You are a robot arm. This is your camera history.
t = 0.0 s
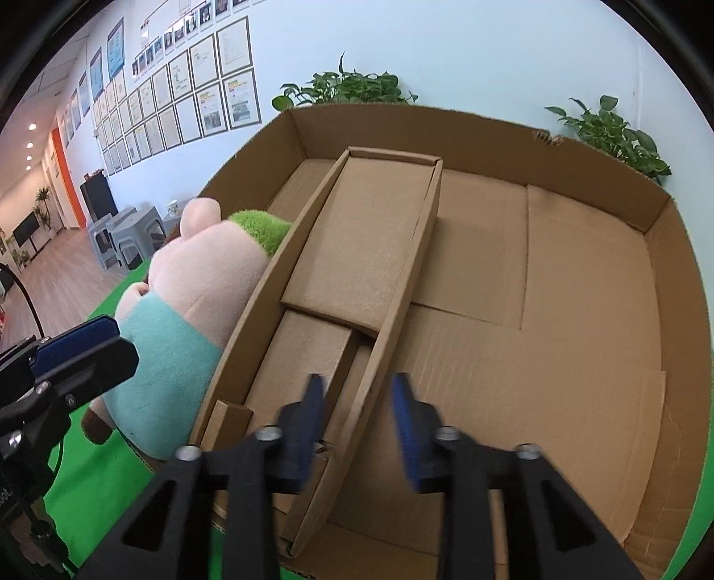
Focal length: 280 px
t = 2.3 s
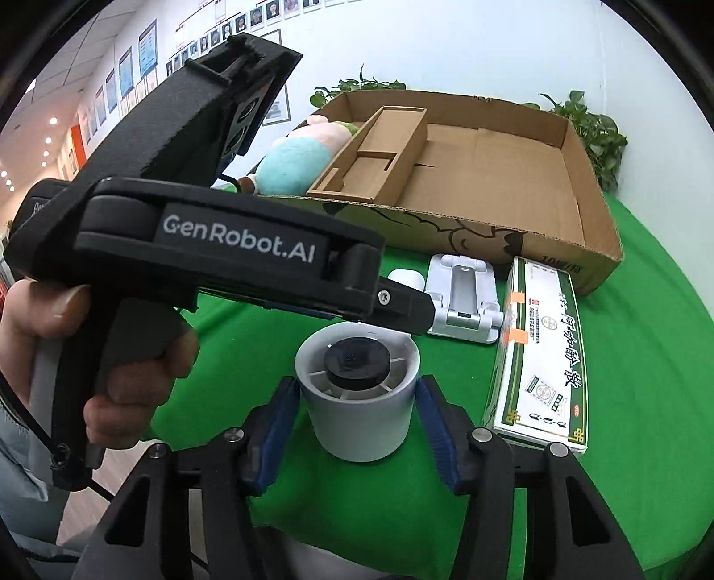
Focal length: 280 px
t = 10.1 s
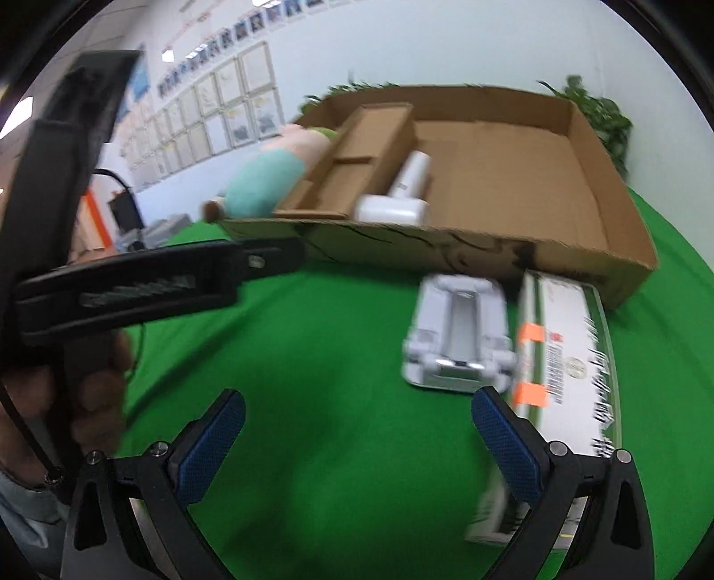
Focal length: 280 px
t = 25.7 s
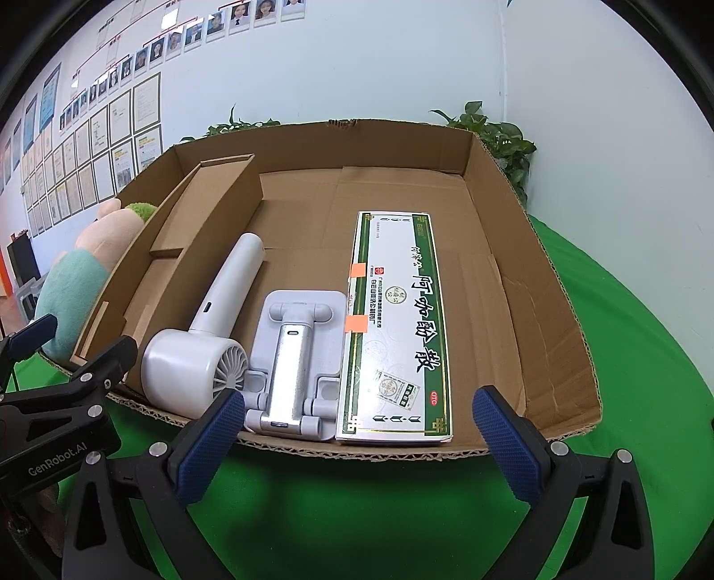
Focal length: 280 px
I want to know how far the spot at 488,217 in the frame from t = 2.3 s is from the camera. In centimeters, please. 26.2
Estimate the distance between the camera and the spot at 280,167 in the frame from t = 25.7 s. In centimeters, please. 37.7
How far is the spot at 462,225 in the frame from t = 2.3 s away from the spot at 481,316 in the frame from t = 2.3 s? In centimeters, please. 6.9
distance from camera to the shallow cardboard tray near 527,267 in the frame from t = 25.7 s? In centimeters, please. 20.3
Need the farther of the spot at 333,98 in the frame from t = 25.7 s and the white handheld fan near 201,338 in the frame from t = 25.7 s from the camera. spot at 333,98 in the frame from t = 25.7 s
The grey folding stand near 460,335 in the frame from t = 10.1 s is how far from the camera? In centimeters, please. 14.2
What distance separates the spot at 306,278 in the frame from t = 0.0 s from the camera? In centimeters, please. 16.7
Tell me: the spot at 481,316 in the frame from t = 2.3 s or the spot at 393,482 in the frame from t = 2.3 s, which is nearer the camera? spot at 393,482 in the frame from t = 2.3 s
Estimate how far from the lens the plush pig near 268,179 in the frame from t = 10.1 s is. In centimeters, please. 21.0
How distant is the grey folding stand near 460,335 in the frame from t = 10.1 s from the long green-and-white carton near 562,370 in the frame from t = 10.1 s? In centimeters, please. 6.0
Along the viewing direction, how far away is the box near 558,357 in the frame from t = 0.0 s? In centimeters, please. 15.4
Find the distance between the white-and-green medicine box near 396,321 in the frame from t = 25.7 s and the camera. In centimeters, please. 18.1
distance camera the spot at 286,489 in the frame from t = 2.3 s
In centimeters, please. 13.3
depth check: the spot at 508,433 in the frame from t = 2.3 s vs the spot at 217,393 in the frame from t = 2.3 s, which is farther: spot at 217,393 in the frame from t = 2.3 s
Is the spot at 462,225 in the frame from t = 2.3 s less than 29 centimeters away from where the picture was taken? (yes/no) Yes
